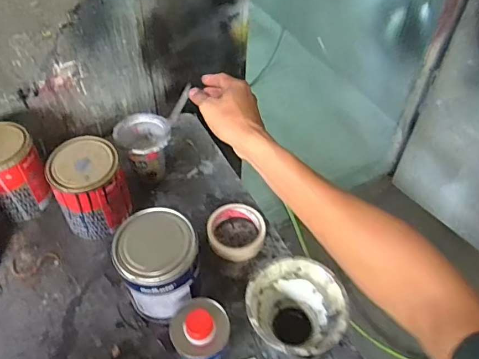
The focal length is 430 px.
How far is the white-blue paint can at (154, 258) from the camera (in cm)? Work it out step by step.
Endpoints: (156, 207), (156, 322)
Physical span ≈ 16.0 cm
Span in the image = 322 - 207 = 115 px
Depth = focal length · physical span / span in the image = 430 · 16.0 / 115 = 59.8 cm
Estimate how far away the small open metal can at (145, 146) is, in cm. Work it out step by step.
Endpoints: (148, 113), (148, 179)
Physical span ≈ 11.9 cm
Span in the image = 179 - 113 = 66 px
Depth = focal length · physical span / span in the image = 430 · 11.9 / 66 = 77.5 cm
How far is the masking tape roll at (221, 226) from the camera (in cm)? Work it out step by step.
Endpoints: (206, 233), (266, 233)
Physical span ≈ 9.8 cm
Span in the image = 266 - 206 = 60 px
Depth = focal length · physical span / span in the image = 430 · 9.8 / 60 = 70.2 cm
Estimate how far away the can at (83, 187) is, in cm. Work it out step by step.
Endpoints: (72, 138), (107, 237)
Physical span ≈ 16.8 cm
Span in the image = √((107 - 72)² + (237 - 138)²) = 105 px
Depth = focal length · physical span / span in the image = 430 · 16.8 / 105 = 68.8 cm
